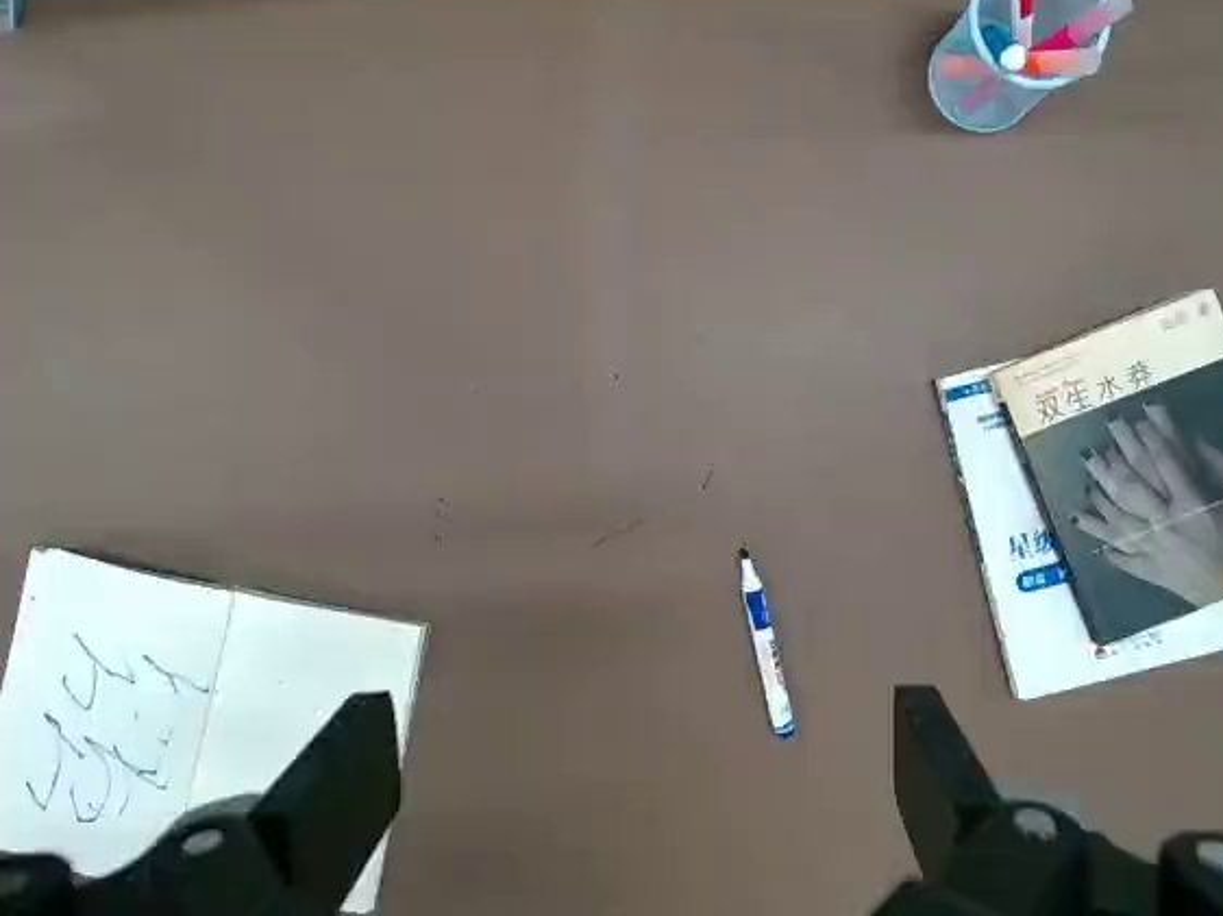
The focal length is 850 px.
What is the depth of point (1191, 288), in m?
0.62
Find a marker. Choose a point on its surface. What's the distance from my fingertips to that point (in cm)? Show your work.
Where the fingertips would meet: pixel (653, 692), depth ≈ 15.6 cm
Marker: pixel (762, 642), depth ≈ 59.9 cm
Forward = object depth − fingertip depth = 59.9 − 15.6 = 44.3 cm
Right of the fingertips ≈ 5.4 cm
Down from the fingertips ≈ 12.0 cm
Straight-line distance = √(forward² + right² + down²) = √(44.3² + 5.4² + 12.0²) = 46.2 cm
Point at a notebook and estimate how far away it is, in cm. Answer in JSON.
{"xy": [196, 710], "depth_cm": 59.1}
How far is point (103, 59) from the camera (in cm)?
61.7
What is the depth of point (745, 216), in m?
0.62
